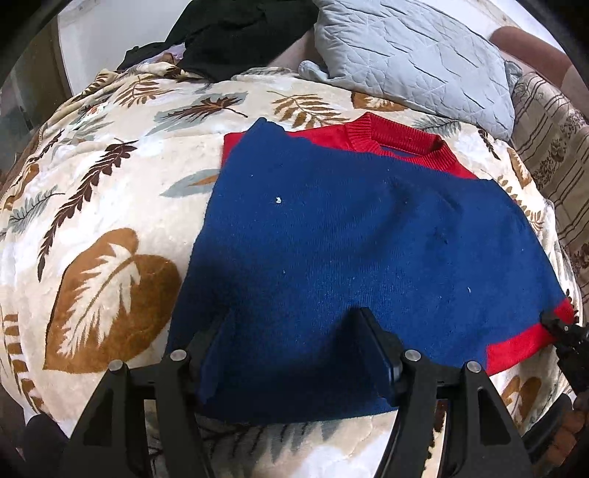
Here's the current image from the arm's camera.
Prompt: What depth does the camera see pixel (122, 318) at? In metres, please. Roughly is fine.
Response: Depth: 0.12 metres.

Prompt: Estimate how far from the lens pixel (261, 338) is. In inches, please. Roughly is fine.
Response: Roughly 4 inches.

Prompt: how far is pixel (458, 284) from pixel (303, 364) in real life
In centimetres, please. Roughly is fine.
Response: About 12 centimetres.

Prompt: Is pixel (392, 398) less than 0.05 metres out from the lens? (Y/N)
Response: N

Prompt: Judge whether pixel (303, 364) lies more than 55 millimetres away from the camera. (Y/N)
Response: Y

